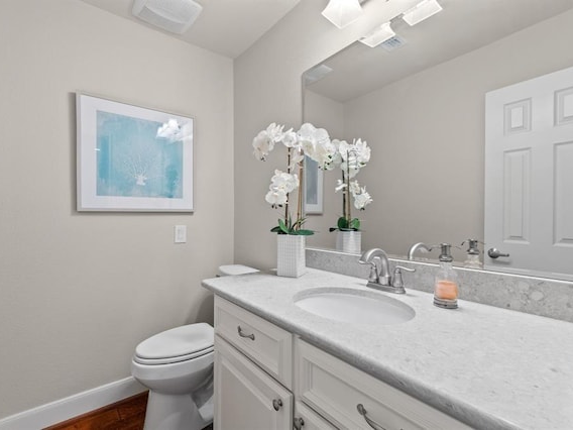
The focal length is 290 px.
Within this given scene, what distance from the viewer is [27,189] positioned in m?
1.55

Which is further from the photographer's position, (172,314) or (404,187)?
(172,314)

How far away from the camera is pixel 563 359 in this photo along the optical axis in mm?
587

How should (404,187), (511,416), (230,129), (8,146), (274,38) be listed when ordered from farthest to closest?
(230,129) > (274,38) > (8,146) > (404,187) > (511,416)

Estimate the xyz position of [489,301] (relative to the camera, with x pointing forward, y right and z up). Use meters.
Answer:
(0.94, 0.67, -0.28)

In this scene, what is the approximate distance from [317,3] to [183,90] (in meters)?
1.05

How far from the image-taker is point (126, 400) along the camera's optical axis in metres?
1.82

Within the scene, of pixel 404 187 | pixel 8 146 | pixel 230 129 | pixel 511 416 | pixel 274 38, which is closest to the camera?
pixel 511 416

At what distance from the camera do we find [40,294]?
1594 mm

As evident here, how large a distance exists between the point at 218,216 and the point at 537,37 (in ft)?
6.36

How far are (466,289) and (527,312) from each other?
0.56 feet

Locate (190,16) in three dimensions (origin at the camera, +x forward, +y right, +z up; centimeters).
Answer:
(178, -58, 120)

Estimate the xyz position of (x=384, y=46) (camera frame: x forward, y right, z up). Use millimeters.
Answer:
(1283, 438, 745)

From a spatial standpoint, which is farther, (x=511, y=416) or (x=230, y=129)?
(x=230, y=129)

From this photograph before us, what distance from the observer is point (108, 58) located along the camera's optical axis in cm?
178

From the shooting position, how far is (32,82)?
5.12ft

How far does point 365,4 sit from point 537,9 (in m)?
0.71

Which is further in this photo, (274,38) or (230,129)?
(230,129)

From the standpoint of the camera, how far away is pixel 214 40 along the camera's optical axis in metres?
2.05

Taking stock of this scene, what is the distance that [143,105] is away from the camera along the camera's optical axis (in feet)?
6.20

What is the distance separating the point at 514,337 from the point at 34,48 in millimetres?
2375

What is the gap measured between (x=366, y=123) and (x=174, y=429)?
1.77 m

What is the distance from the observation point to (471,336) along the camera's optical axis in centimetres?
70
